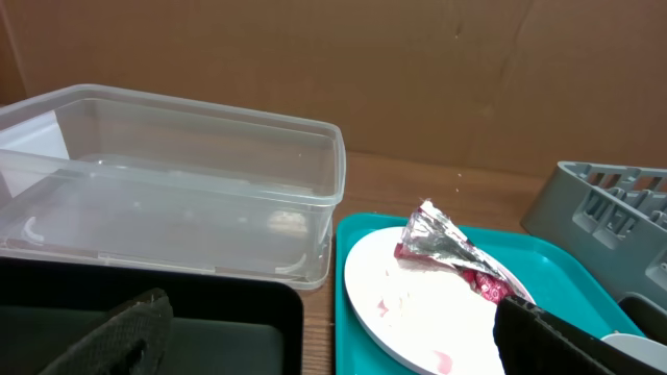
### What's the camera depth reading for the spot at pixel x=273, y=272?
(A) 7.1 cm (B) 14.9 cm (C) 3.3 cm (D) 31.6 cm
D

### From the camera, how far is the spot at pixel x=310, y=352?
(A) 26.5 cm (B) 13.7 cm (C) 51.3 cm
A

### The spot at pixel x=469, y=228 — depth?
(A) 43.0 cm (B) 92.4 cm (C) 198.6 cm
A

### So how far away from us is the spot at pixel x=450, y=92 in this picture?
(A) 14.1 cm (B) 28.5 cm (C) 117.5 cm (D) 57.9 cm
D

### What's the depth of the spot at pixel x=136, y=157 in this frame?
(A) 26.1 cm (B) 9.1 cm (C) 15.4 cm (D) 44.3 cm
D

